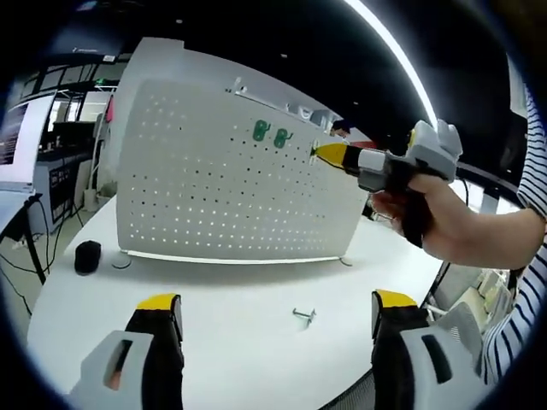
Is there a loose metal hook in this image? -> Yes
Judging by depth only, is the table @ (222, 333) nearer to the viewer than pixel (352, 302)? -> Yes
